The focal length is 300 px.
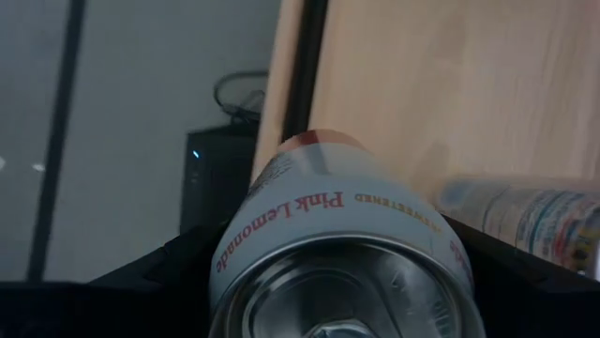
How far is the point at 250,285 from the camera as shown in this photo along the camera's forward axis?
0.061 m

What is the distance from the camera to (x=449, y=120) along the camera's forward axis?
0.217 metres

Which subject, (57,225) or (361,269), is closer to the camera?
(361,269)

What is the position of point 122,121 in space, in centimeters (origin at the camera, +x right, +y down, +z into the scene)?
(-67.1, -18.8, 112.5)

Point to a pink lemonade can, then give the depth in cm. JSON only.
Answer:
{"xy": [342, 234], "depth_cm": 5.8}

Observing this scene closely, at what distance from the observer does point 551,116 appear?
213 millimetres

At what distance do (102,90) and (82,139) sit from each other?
0.655 ft

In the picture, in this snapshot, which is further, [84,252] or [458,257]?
[84,252]

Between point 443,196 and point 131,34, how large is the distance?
50.93 inches

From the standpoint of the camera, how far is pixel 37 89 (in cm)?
114.7

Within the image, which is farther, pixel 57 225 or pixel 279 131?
pixel 57 225

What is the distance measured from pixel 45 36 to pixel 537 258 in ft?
5.221

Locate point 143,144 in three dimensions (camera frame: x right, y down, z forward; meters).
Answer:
(-0.586, -0.103, 1.120)

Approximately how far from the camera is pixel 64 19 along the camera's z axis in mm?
1146

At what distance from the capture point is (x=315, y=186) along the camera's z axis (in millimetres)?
71

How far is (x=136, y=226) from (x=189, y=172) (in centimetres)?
64.4

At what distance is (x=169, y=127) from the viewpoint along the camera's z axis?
43.92 inches

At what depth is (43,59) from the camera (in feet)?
3.767
